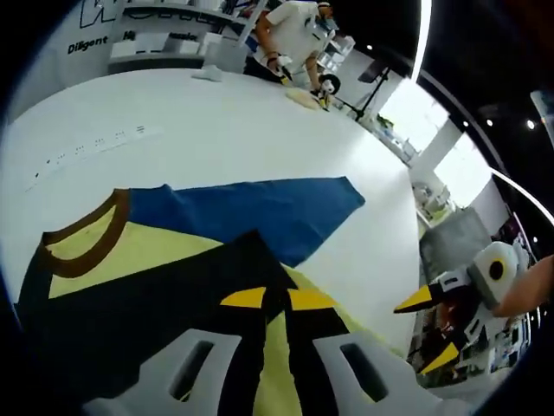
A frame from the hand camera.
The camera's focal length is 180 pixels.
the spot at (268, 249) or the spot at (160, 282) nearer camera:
the spot at (160, 282)
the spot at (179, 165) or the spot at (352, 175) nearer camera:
the spot at (179, 165)
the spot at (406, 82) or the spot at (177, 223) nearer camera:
the spot at (177, 223)
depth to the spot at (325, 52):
273cm
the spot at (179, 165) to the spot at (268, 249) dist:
17cm
